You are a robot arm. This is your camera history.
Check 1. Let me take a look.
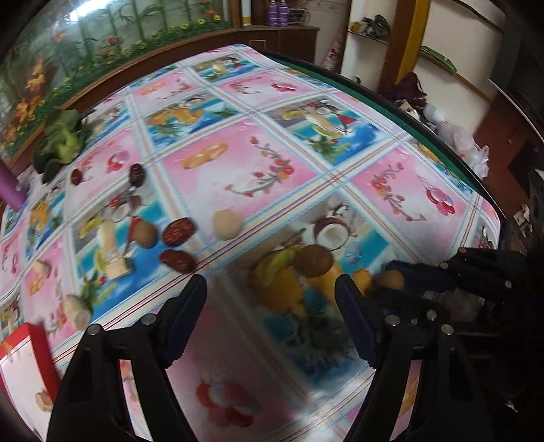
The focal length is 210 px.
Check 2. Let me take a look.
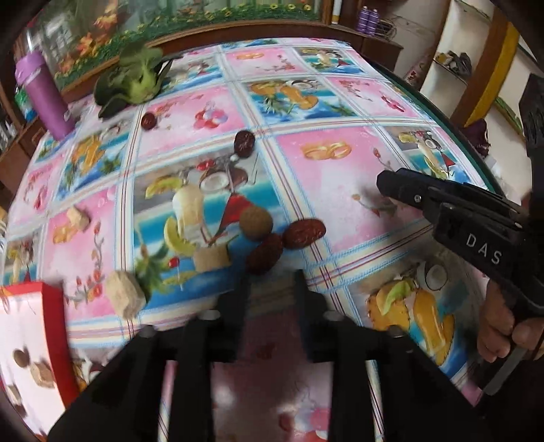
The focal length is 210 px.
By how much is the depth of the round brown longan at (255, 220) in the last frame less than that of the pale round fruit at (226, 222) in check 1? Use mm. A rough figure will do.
22 millimetres
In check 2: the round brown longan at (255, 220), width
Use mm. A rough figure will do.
22 millimetres
